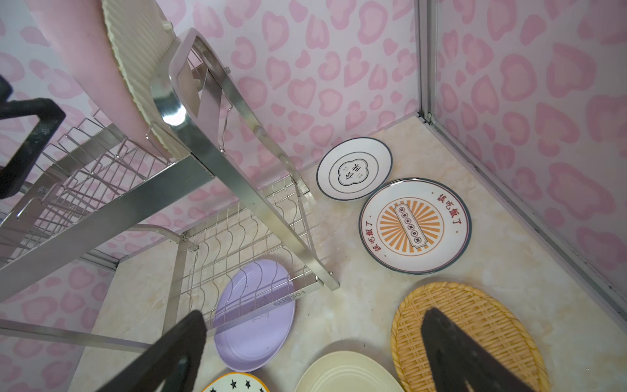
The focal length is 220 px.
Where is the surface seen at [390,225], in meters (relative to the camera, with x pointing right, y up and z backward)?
(0.164, -0.057, -0.458)

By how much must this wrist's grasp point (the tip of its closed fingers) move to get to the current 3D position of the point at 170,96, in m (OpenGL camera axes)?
(-0.104, 0.120, -0.068)

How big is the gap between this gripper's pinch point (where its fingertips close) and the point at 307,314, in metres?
0.376

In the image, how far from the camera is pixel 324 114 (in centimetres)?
59.9

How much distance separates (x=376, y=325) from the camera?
0.377 metres

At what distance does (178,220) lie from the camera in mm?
760

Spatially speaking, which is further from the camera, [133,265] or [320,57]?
[133,265]

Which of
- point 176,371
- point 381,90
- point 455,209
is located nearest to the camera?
point 176,371

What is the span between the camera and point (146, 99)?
0.176 metres

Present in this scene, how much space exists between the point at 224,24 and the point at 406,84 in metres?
0.452

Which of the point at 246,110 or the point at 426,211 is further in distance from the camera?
the point at 426,211

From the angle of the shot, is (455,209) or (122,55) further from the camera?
(455,209)

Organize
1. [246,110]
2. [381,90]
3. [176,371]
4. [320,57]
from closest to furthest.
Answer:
[176,371]
[246,110]
[320,57]
[381,90]

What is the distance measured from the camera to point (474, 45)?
40.4 centimetres

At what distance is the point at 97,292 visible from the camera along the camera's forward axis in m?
0.759

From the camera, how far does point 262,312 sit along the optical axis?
0.428 meters

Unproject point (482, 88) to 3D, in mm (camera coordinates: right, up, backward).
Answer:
(334, 199, -428)

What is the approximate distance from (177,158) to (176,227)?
702 mm

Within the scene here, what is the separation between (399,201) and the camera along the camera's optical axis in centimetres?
47.7

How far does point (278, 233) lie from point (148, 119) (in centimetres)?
16.4

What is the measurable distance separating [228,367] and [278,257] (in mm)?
215

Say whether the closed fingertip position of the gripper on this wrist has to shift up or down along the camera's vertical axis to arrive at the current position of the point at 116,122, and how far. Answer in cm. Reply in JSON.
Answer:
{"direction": "up", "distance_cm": 10.7}

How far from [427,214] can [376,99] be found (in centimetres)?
32.6

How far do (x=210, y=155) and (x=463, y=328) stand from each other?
0.398 m

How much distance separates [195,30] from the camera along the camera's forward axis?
25.8 cm

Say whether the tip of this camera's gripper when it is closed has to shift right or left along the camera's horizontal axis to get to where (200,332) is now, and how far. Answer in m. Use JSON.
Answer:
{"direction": "left", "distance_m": 0.046}

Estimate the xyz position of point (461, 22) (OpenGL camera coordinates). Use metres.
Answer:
(0.282, 0.309, -0.413)
